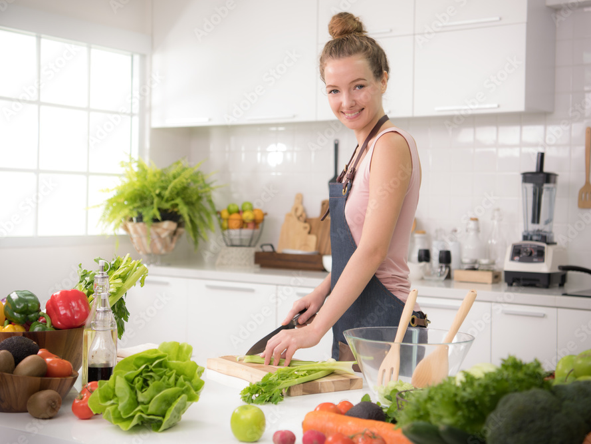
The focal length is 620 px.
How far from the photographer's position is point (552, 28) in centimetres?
297

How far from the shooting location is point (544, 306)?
8.06ft

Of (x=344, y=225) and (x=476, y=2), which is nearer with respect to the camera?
(x=344, y=225)

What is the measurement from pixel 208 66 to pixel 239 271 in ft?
4.06

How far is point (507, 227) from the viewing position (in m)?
3.10

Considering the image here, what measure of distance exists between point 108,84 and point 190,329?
153cm

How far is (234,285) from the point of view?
3.25 metres

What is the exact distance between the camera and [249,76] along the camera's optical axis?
351cm

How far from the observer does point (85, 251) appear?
3.56m

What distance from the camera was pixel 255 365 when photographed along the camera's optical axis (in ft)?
4.56

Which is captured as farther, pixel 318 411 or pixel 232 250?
pixel 232 250

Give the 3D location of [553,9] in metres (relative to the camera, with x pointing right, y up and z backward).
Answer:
(1.24, 1.02, -2.97)

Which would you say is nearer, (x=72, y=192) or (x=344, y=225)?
(x=344, y=225)

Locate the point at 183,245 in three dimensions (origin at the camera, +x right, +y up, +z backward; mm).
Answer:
(-741, -159, -4139)

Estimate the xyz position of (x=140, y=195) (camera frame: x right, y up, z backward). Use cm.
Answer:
(-86, 15, -345)

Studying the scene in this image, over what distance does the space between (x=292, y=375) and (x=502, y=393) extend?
0.59 meters

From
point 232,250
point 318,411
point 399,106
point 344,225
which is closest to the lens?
point 318,411

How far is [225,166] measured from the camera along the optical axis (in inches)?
159

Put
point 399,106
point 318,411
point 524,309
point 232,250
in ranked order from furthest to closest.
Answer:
point 232,250 → point 399,106 → point 524,309 → point 318,411

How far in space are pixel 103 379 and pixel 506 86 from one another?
2.24 meters

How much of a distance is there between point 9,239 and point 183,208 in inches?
35.0

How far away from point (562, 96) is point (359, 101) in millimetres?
1823

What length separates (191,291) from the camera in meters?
3.39
